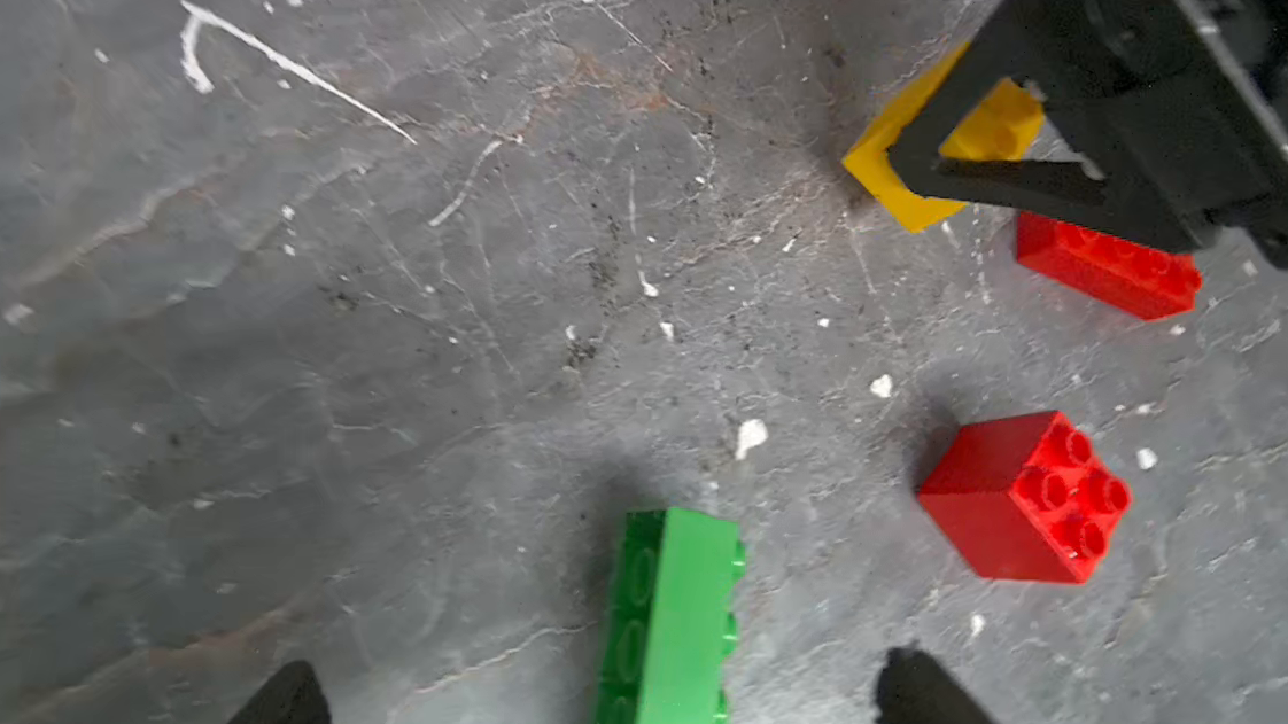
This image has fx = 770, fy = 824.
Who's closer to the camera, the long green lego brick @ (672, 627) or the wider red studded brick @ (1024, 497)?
the long green lego brick
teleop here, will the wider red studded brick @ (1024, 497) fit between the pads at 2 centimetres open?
no
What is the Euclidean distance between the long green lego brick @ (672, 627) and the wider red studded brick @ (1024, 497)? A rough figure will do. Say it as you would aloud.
ten centimetres
